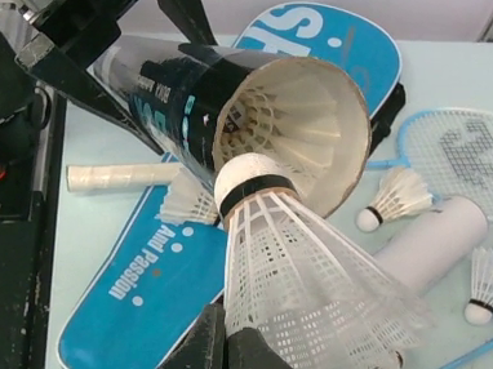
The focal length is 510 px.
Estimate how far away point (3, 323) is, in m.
0.489
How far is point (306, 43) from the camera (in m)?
0.759
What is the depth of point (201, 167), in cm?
20.4
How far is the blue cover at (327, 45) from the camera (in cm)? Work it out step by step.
True size ≈ 23.7 cm
Endpoints: (263, 13), (398, 82)
Apparent size = √((398 − 263)² + (82 − 13)²) = 152 px
Depth = focal length × true size ÷ apparent size = 510 × 23.7 ÷ 152 = 79.5 cm
